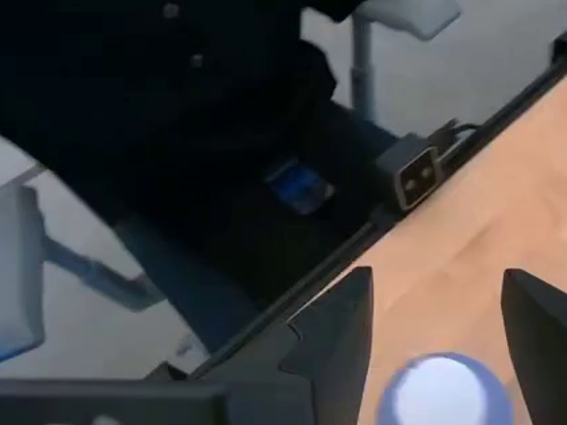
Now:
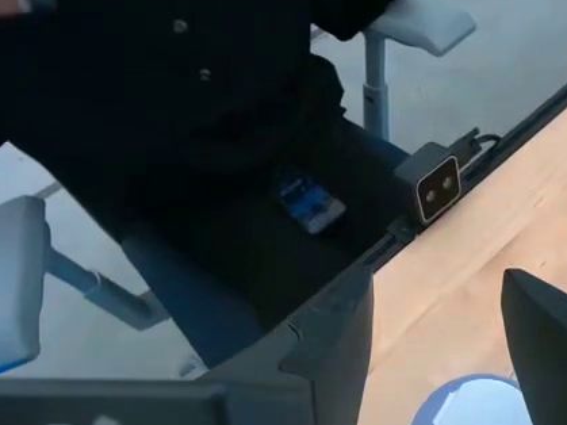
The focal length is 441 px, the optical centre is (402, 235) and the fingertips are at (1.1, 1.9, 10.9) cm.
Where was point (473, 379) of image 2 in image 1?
[433, 358]
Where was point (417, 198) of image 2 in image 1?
[398, 186]
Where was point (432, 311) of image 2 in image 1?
[413, 292]
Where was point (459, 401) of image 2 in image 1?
[421, 377]
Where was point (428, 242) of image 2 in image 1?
[408, 228]
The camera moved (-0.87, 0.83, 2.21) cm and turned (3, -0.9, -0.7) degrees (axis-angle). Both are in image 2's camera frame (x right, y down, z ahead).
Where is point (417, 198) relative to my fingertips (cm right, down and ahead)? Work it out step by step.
Same point in image 1: (398, 186)
Lens distortion: small
Corrected for the turn = (398, 186) rotated by (-3, 0.9, 0.7) degrees = (405, 209)
Parallax in x = 405 - 417 = -12 px
Pixels from centre = 405 - 402 = 3 px
Depth = (focal length * move right - pixels from centre * move ahead) / parallax = (441 * (-0.87) - 3 * 2.21) / (-12) = (-383.67 - 6.63) / (-12) = -390.3 / (-12) = 32.5 cm
Right of the camera = (x - centre x) * depth / focal length = (417 - 402) * 32.5 / 441 = 1.1 cm
Down from the camera = (y - centre y) * depth / focal length = (198 - 235) * 32.5 / 441 = -2.7 cm
From the fingertips = (right, down, depth) - fingertips = (1.1, -2.7, 32.5) - (1.1, 1.9, 10.9) = (0.0, -4.6, 21.6) cm
Between the fingers? no
